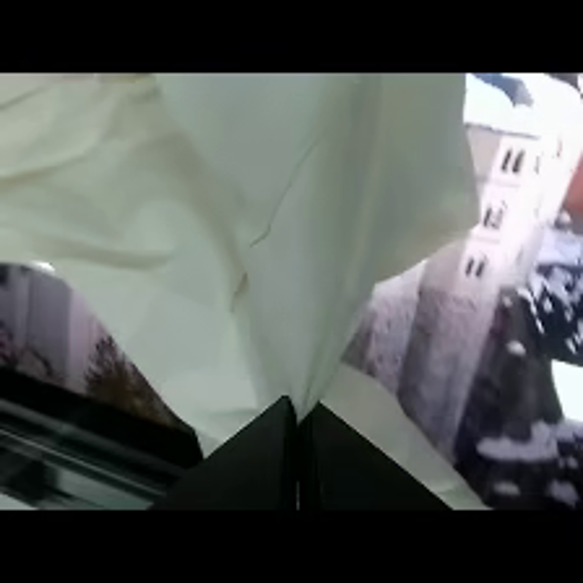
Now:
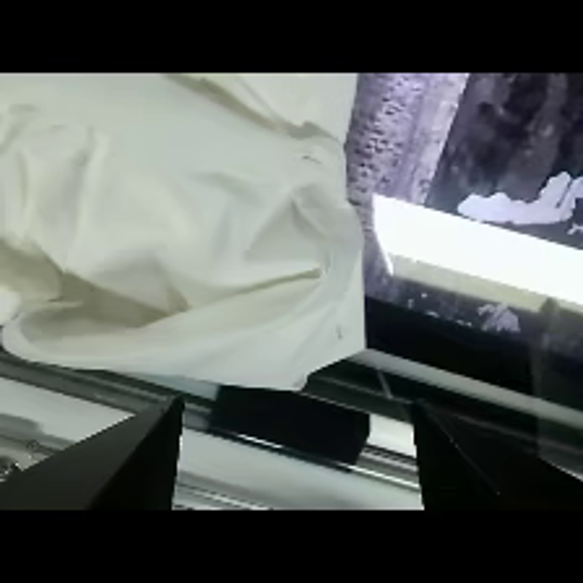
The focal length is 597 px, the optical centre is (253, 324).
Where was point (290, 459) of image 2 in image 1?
out of view
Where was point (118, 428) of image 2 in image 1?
on the gripper
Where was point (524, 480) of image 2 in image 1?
on the gripper
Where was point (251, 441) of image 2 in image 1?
out of view
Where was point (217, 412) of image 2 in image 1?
out of view
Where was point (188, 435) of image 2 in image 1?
out of view
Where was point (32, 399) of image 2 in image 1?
out of view
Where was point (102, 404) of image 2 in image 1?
out of view
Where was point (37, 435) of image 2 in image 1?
out of view
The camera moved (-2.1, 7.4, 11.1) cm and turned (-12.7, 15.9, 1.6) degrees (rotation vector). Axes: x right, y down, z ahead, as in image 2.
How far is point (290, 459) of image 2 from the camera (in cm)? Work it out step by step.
Match in image 1: out of view, so can't triangulate
Depth by eye ~ 38.7 cm
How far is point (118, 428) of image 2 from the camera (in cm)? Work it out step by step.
Match in image 1: it moves with the camera, so can't triangulate
Depth by eye ~ 14.5 cm
